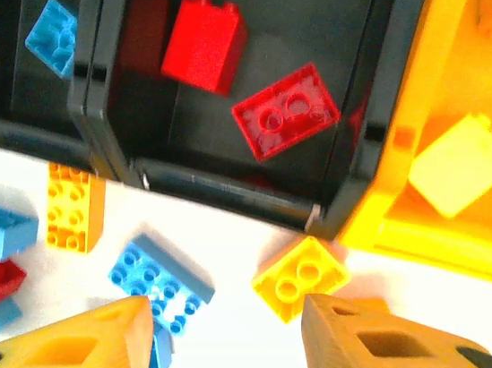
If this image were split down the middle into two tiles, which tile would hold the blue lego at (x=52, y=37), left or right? Left.
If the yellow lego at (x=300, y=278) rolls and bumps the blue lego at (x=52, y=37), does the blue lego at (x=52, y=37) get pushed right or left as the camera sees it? Left.
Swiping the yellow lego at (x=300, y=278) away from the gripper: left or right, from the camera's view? Right.
